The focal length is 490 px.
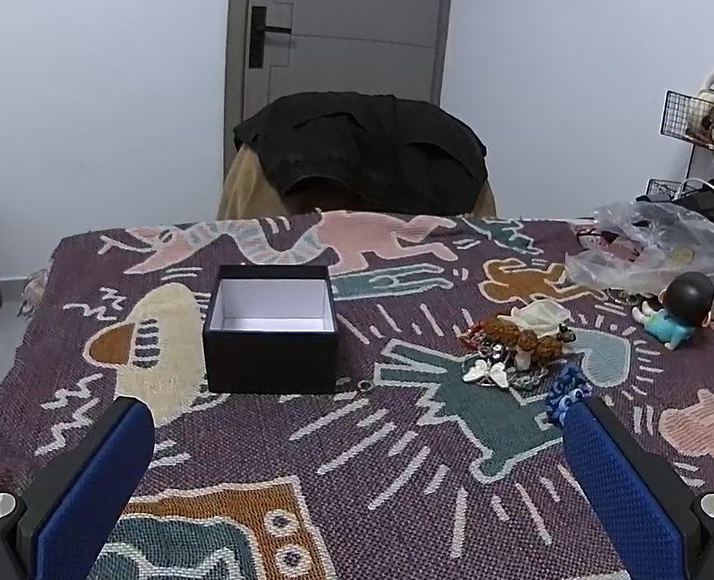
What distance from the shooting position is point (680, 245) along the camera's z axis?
0.572 metres

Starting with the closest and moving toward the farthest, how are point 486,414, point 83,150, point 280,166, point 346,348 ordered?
point 486,414 → point 346,348 → point 280,166 → point 83,150

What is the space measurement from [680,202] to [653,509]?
2.293 ft

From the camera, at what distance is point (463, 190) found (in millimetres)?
902

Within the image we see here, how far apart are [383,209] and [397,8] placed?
125.3cm

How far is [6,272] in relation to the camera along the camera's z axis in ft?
5.463

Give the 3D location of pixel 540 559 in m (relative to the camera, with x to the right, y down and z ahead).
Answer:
(0.113, 0.169, 0.257)

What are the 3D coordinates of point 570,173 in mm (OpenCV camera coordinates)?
(624, -333, 1309)

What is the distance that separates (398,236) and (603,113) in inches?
33.36

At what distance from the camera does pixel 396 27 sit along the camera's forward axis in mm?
1752

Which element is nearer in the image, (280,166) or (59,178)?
(280,166)

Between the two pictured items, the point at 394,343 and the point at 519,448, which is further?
the point at 394,343

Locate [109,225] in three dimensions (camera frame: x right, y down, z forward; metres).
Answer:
(-0.978, -0.244, 1.754)

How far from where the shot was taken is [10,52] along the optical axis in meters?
1.286

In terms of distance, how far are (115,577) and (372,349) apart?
11.81 inches

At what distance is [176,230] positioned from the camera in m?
0.619

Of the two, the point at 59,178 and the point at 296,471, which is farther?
the point at 59,178

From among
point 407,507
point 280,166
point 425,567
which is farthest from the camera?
point 280,166

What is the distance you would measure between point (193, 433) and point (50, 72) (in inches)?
66.36

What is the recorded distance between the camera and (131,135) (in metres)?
1.620

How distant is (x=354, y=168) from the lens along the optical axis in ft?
2.850

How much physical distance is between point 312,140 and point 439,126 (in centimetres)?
26.9

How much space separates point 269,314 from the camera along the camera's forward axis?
18.82 inches
